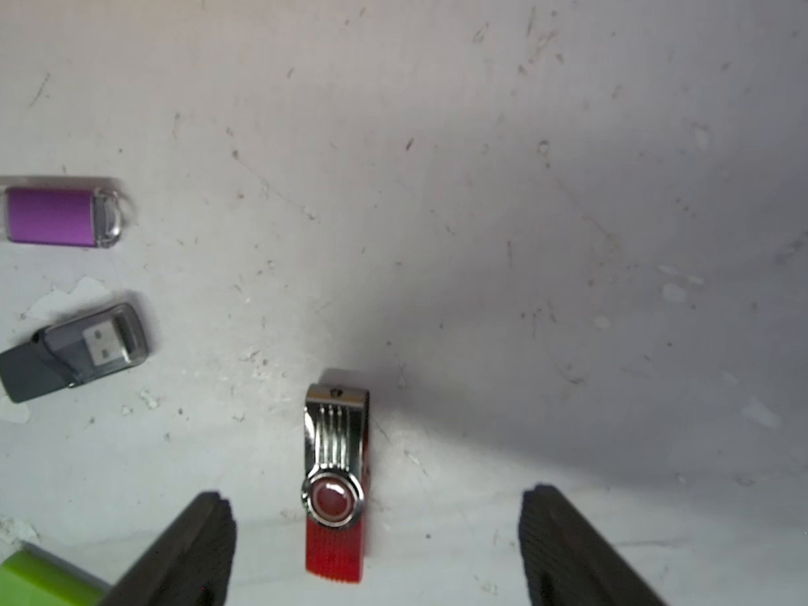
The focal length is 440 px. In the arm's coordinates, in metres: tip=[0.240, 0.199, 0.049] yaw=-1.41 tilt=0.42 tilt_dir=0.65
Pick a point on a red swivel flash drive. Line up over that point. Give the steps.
Red swivel flash drive: at (336, 475)
Where the gripper would land: (402, 431)
Offset right in the image ~ -0.018 m
Offset up in the image ~ -0.010 m
Image right, in the arm's axes = (cos(yaw), sin(yaw)) = (cos(-1.41), sin(-1.41)) = (0.160, -0.987)
Image up, in the arm's axes = (-sin(yaw), cos(yaw)) = (0.987, 0.160)
Move = offset right * image right + offset up * image up = -0.018 * (0.160, -0.987) + (-0.010) * (0.987, 0.160) = (-0.013, 0.016) m
New position = tip + move = (0.240, 0.199) + (-0.013, 0.016) = (0.227, 0.215) m
Length of the move = sqrt((-0.013)**2 + 0.016**2) = 0.021 m
Already lined up (within 0.02 m)? 0.021 >= 0.02, so no
